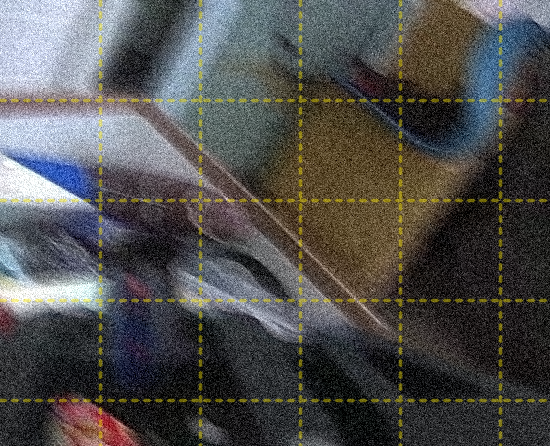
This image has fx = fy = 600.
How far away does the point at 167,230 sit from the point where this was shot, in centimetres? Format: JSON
{"answer_cm": 38.8}

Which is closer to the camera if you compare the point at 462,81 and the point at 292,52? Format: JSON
{"answer": "point at 292,52"}

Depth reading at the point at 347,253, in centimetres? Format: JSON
{"answer_cm": 122.7}

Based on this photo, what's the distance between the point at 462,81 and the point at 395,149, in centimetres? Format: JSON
{"answer_cm": 34.6}

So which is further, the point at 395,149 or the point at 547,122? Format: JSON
{"answer": "point at 547,122"}

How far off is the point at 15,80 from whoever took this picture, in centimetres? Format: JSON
{"answer_cm": 60.2}

